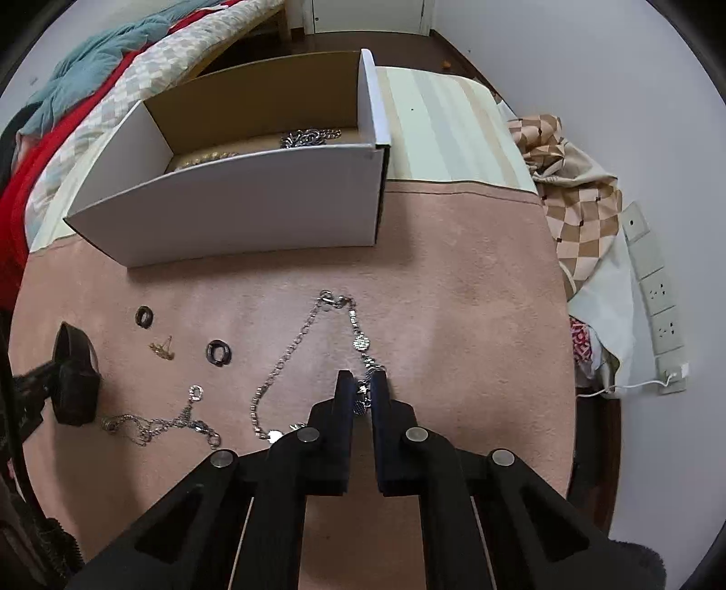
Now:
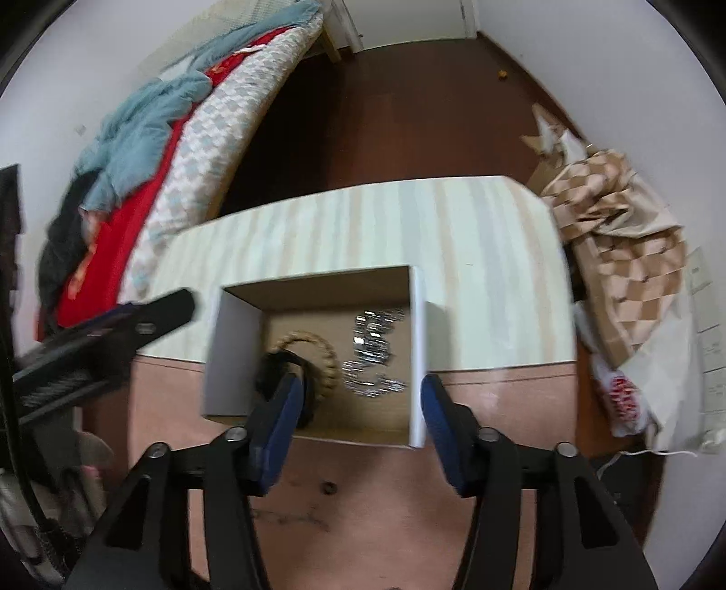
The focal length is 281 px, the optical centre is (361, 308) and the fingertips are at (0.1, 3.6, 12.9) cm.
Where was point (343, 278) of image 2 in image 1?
[274, 71]
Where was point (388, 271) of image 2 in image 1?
[333, 57]
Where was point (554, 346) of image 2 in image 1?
[514, 176]
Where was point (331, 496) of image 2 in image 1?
[223, 367]
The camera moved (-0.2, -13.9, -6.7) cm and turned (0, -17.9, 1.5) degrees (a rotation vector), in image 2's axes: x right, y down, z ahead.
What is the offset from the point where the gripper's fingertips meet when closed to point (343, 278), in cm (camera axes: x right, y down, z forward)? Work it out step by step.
In image 1: (274, 71)
Lens distortion: too large to triangulate
Estimated depth: about 21.0 cm
Right of the camera = (x - centre x) * depth / focal length = (343 - 361) * 21.0 / 281 = -1.3 cm
Down from the camera = (y - centre y) * depth / focal length = (278 - 308) * 21.0 / 281 = -2.2 cm
Offset = (right, down, depth) - fingertips = (-1.3, -2.2, 21.0) - (0.1, 3.6, 12.9) = (-1.4, -5.8, 8.1) cm
If I closed now, would that point be between the fingertips? no
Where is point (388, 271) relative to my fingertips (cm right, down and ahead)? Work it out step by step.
In image 1: (333, 57)
Lens distortion: too large to triangulate
Estimated depth: about 19.6 cm
Right of the camera = (x - centre x) * depth / focal length = (388 - 361) * 19.6 / 281 = 1.9 cm
Down from the camera = (y - centre y) * depth / focal length = (271 - 308) * 19.6 / 281 = -2.6 cm
Offset = (right, down, depth) - fingertips = (1.9, -2.6, 19.6) - (0.1, 3.6, 12.9) = (1.8, -6.2, 6.7) cm
If I closed now, would that point be between the fingertips? no
